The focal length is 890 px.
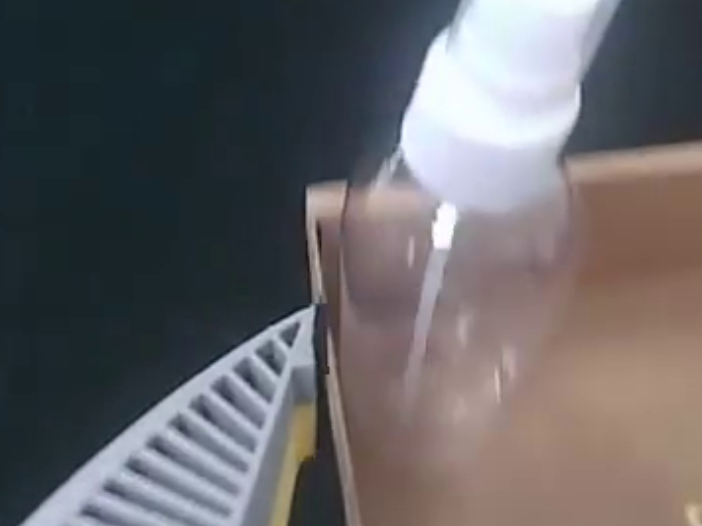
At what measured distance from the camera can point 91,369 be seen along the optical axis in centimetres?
23.5

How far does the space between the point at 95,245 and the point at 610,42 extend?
181mm

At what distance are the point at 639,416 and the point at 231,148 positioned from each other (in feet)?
0.46

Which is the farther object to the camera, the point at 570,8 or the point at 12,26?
the point at 12,26

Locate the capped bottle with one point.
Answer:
(468, 249)

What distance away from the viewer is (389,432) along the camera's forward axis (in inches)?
8.13

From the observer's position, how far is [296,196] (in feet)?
0.87

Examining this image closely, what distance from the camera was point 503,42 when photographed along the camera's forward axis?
0.353ft

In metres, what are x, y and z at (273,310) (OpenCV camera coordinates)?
(-0.021, 0.013, 0.244)

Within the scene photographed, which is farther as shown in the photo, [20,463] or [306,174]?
[306,174]

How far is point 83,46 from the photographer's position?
0.962ft

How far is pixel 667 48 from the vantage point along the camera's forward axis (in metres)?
0.30

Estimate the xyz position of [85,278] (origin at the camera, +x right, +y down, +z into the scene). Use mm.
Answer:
(-71, 4, 249)

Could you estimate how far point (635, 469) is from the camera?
8.76 inches

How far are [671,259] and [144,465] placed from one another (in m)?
0.18

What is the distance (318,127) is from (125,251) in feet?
0.23

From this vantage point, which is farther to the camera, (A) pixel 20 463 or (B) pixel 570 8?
(A) pixel 20 463

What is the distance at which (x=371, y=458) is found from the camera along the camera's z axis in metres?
0.22
